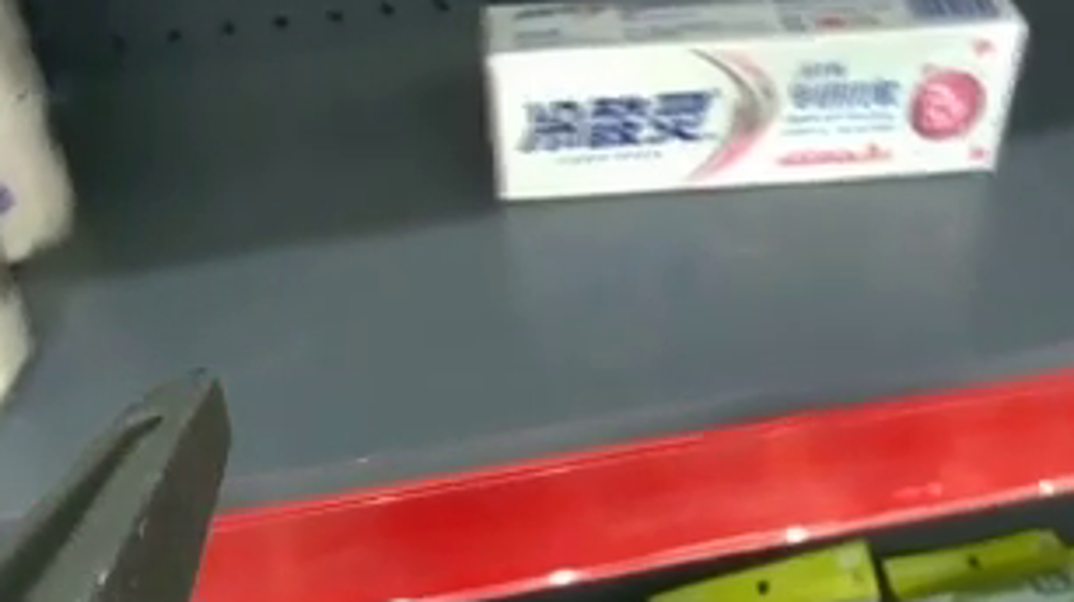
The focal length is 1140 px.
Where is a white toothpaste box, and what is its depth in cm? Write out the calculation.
Location: (753, 89)
Edges: (489, 105), (1020, 73)
Size in pixels = sqrt((1020 - 489)**2 + (105 - 73)**2) = 532 px
Physical size ~ 19.7 cm
Distance from the camera = focal length * physical size / size in pixels = 1140 * 19.7 / 532 = 42.2 cm
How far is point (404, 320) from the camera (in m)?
0.39
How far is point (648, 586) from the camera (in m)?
0.82
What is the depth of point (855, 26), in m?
0.41
